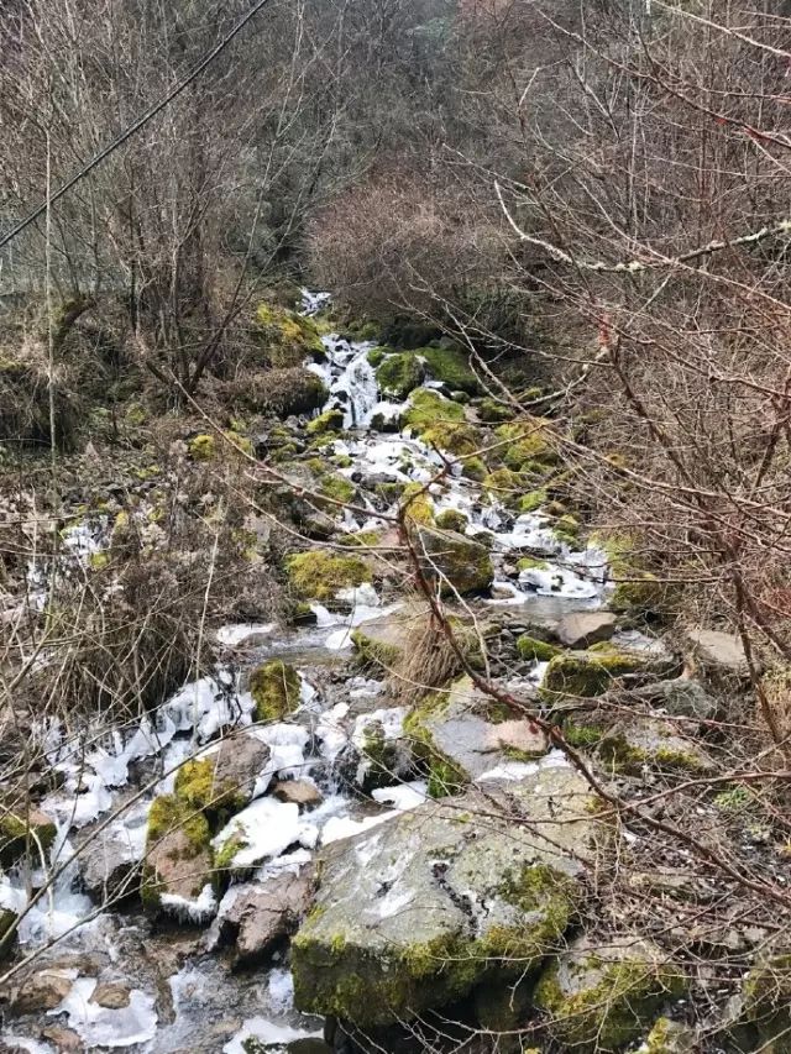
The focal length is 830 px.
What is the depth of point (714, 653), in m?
4.633
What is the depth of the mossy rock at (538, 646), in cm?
577.0
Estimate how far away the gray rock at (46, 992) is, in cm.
367.4
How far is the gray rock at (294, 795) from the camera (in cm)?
475.8
